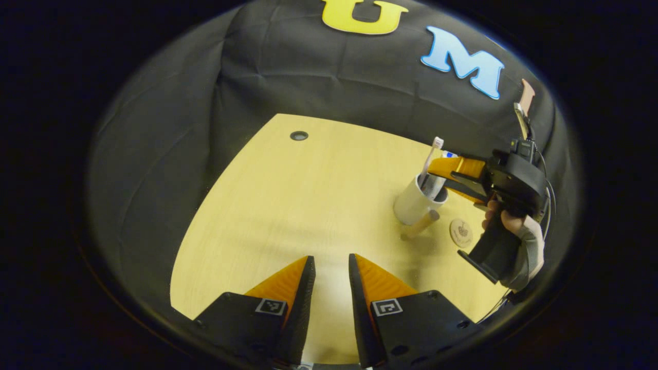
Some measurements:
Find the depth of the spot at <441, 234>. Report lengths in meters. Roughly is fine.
I'd estimate 0.34 m.
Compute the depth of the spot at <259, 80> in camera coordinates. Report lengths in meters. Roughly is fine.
The camera is 0.49 m from the spot at <259, 80>.
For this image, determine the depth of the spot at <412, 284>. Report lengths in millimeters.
That's 255 mm.
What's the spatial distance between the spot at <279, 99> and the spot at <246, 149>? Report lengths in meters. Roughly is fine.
About 0.30 m.
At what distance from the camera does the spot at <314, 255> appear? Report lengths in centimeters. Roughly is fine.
The camera is 29 cm from the spot at <314, 255>.
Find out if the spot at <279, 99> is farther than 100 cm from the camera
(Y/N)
N
